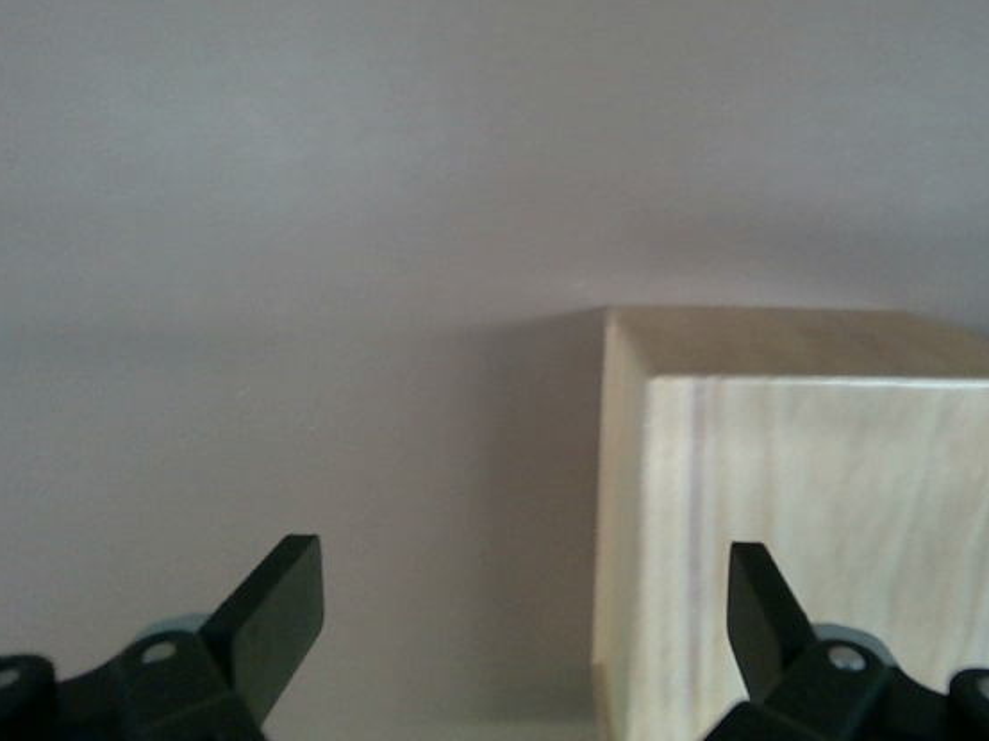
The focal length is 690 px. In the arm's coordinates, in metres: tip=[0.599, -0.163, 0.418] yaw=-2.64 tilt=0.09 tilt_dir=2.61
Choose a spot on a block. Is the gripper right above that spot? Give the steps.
Block: pixel (898, 454)
Going straight down, the gripper lands at: (533, 309)
Error right in the picture ~ 0.209 m
Error up in the picture ~ -0.058 m
Picture right, in the arm's axes = (cos(yaw), sin(yaw)) = (cos(-2.64), sin(-2.64)) = (-0.877, -0.481)
Picture up, in the arm's axes = (-sin(yaw), cos(yaw)) = (0.481, -0.877)
Move = error right * picture right + error up * picture up = 0.209 * (-0.877, -0.481) + (-0.058) * (0.481, -0.877) = (-0.211, -0.050) m
Goal = tip + move = (0.599, -0.163) + (-0.211, -0.050) = (0.388, -0.213) m
Length of the move = sqrt((-0.211)**2 + (-0.050)**2) = 0.217 m
Lined up (within 0.02 m)? 0.217 >= 0.02, so no
